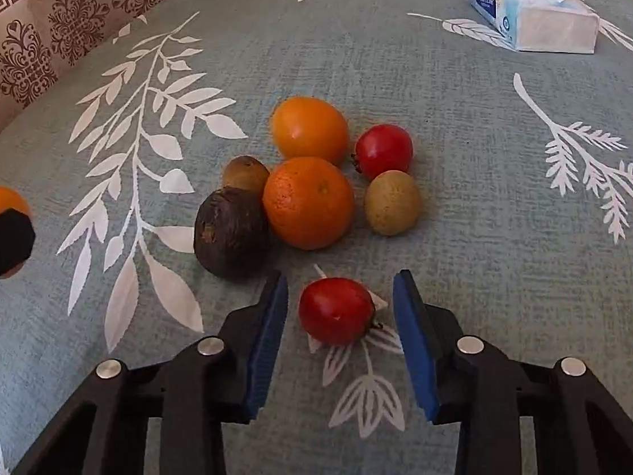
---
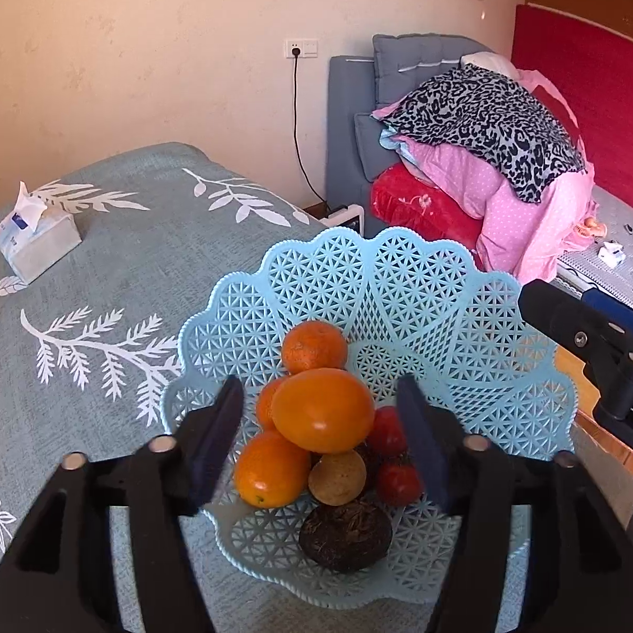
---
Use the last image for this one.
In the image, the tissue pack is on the left.
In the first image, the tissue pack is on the right.
